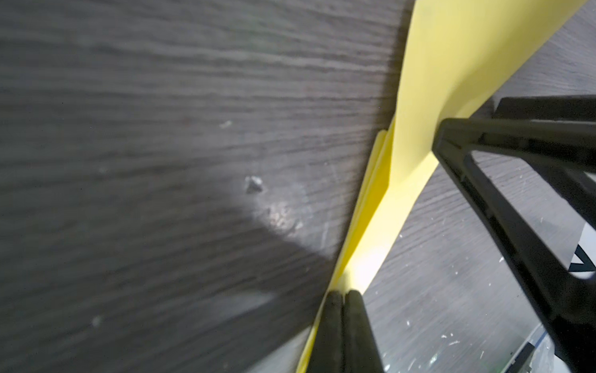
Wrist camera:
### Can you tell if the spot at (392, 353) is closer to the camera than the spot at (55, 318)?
No.

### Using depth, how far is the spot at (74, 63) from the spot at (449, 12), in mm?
89

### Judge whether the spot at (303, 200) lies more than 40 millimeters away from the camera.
Yes.

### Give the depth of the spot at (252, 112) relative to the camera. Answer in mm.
62

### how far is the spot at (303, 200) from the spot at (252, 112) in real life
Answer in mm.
29

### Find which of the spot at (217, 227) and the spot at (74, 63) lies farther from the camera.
spot at (217, 227)

